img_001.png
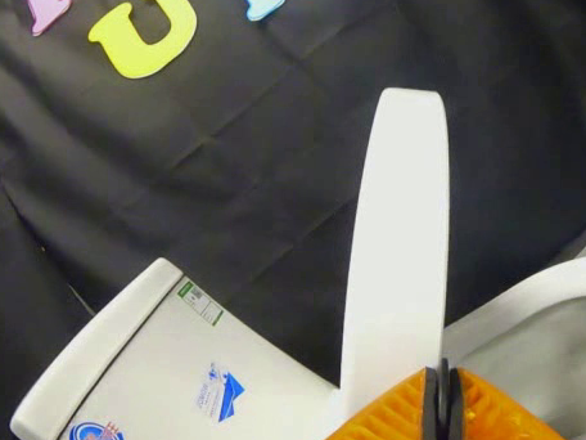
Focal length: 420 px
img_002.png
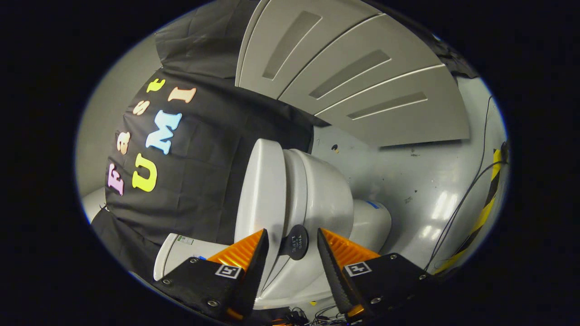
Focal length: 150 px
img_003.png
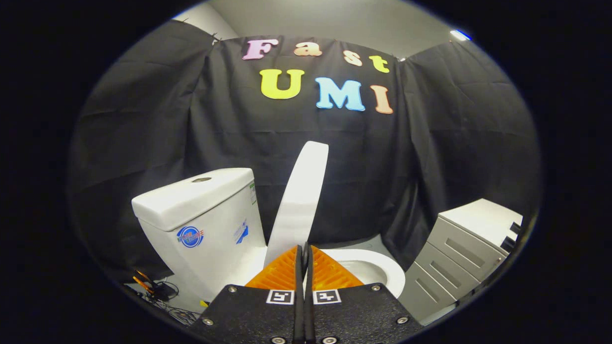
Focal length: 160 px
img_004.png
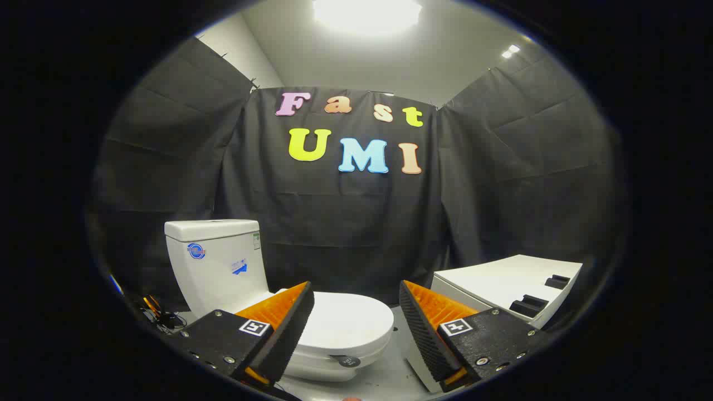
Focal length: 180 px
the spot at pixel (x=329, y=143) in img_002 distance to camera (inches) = 36
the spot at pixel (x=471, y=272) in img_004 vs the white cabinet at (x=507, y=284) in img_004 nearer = white cabinet at (x=507, y=284) in img_004
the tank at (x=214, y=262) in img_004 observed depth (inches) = 13
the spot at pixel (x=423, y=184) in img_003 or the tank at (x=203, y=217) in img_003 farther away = spot at pixel (x=423, y=184) in img_003
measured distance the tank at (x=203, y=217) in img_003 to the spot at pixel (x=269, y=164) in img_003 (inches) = 32
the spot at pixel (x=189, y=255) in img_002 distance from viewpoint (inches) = 13
